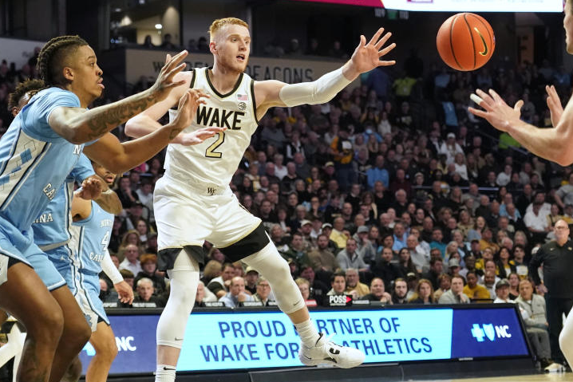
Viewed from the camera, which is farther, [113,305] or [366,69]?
[113,305]

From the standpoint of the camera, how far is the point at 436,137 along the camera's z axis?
22751 millimetres

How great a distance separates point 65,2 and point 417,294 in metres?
13.1

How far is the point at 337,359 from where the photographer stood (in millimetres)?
6848

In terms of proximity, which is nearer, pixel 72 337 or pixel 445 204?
pixel 72 337

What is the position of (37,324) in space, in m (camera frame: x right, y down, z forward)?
(-1.23, 0.66, 4.98)

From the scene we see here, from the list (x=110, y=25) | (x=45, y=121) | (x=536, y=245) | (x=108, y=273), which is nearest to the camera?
(x=45, y=121)

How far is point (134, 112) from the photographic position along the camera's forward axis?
4.98 metres

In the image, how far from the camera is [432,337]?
538 inches

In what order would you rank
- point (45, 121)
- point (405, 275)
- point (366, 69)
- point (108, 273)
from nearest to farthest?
point (45, 121), point (366, 69), point (108, 273), point (405, 275)

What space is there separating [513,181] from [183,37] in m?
9.65

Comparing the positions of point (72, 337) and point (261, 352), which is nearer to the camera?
point (72, 337)

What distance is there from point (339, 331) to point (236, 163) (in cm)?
638

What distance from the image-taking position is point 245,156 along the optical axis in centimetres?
2010

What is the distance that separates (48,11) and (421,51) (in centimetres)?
1113

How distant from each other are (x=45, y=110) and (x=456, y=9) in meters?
21.2

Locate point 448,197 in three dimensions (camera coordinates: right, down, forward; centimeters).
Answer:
(320, 13, 1970)

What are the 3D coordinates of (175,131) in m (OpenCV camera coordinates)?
(-0.57, -0.31, 5.15)

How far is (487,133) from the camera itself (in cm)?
2486

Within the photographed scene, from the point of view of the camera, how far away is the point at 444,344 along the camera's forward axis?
45.2 feet

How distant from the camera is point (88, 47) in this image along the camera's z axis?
224 inches

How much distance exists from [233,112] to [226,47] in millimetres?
436

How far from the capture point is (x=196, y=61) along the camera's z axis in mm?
23849
